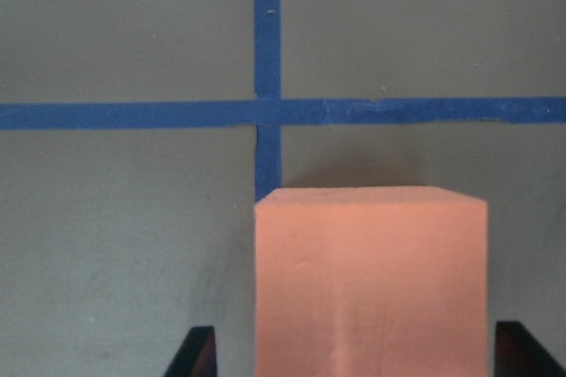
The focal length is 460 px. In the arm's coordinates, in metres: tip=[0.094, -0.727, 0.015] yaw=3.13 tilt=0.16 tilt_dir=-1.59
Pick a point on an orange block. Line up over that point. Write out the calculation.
Orange block: at (371, 311)
Where the gripper would land: (352, 334)
Error right in the picture ≈ 0.003 m
Error up in the picture ≈ 0.020 m
Picture right, in the arm's axes = (cos(yaw), sin(yaw)) = (cos(3.13), sin(3.13)) = (-1.000, 0.012)
Picture up, in the arm's axes = (-sin(yaw), cos(yaw)) = (-0.012, -1.000)
Move = error right × picture right + error up × picture up = 0.003 × (-1.000, 0.012) + 0.020 × (-0.012, -1.000) = (-0.003, -0.020) m
New position = tip + move = (0.094, -0.727) + (-0.003, -0.020) = (0.091, -0.747) m
Length of the move = √((-0.003)² + (-0.020)²) = 0.02022 m
Lined up before moving (within 0.02 m)? 0.02022 ≥ 0.02, so no
